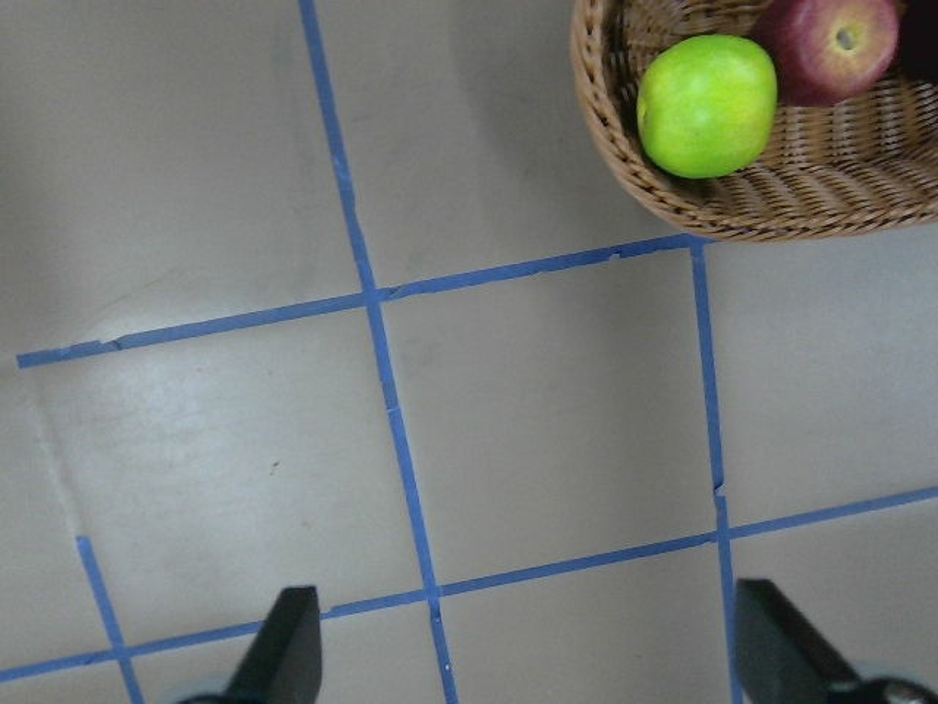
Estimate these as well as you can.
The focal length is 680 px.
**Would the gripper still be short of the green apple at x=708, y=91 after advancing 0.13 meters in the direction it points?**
yes

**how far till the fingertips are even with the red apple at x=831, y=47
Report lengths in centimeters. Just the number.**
25.9

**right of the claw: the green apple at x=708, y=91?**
yes

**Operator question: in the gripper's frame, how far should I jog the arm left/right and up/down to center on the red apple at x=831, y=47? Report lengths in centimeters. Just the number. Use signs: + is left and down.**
-19.6, -20.7

